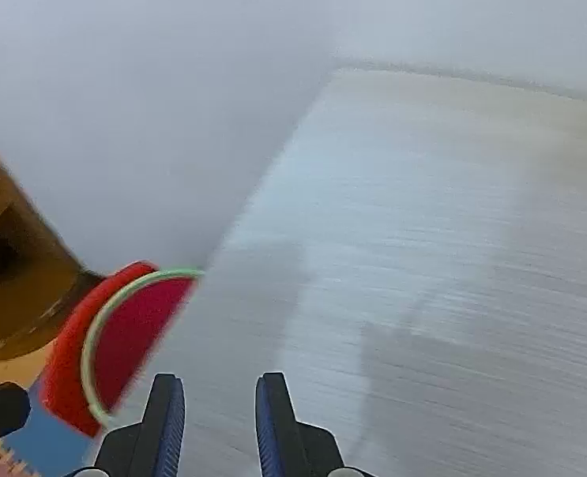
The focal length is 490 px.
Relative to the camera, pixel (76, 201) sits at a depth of 95 centimeters.
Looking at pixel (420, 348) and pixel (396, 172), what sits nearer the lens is pixel (420, 348).
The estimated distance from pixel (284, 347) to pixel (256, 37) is 32 centimeters.
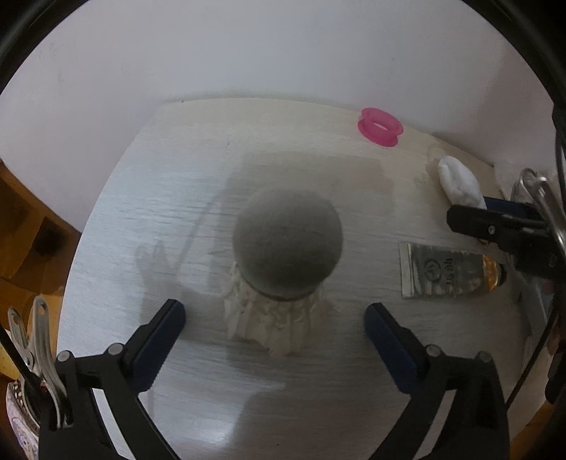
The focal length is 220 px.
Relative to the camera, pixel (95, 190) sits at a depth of 41 centimeters.
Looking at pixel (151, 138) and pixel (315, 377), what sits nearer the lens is pixel (315, 377).
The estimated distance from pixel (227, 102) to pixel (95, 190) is 47 centimeters.
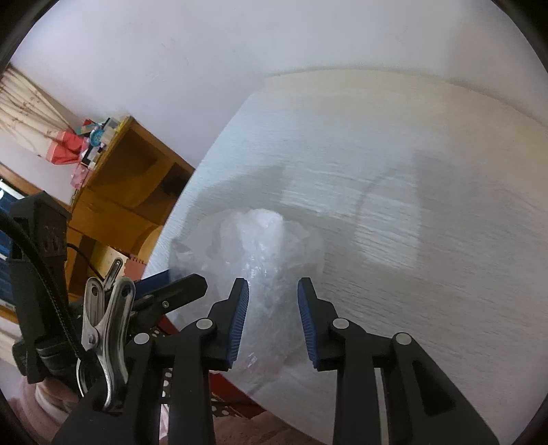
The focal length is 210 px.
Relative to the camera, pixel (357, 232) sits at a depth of 15 centimeters.
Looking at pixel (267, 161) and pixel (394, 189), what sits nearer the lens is pixel (394, 189).
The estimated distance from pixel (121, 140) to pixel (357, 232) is 135 centimeters.
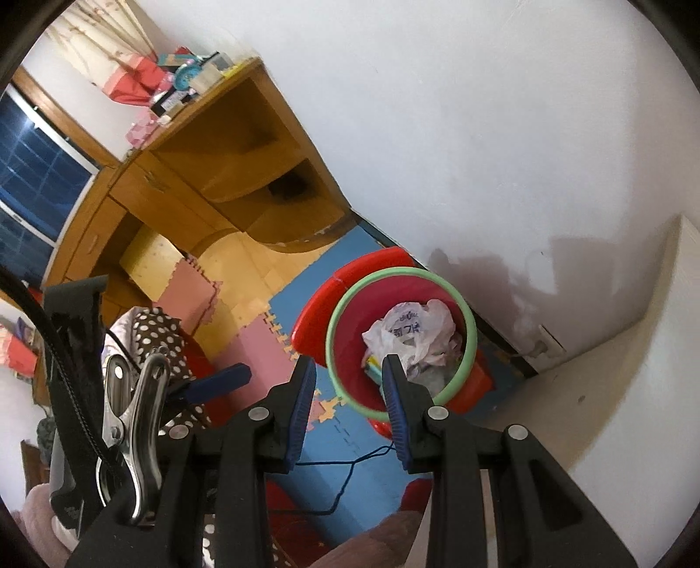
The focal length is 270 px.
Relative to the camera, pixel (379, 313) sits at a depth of 52 centimeters.
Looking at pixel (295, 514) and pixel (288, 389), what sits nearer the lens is pixel (288, 389).
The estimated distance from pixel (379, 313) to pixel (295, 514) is 75 centimeters.
